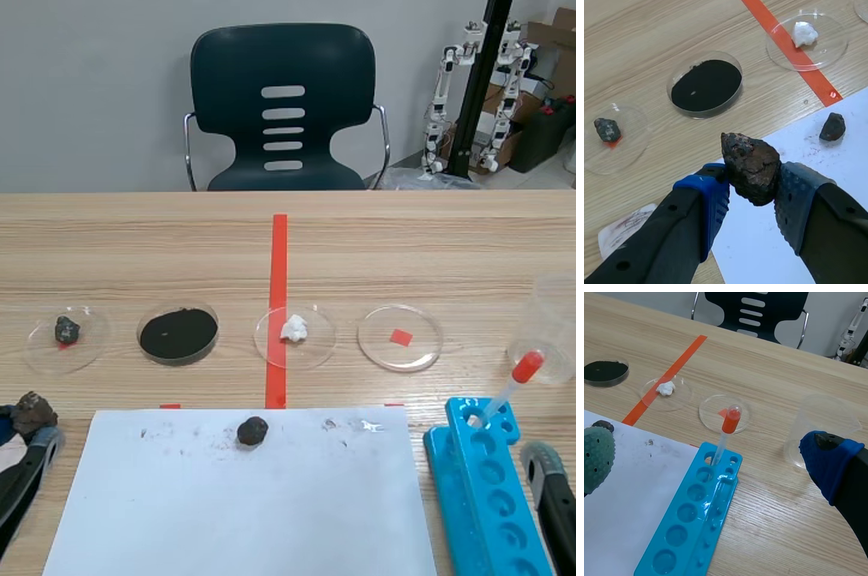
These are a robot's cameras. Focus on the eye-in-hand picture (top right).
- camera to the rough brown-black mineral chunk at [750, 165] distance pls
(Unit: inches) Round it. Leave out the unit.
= 5
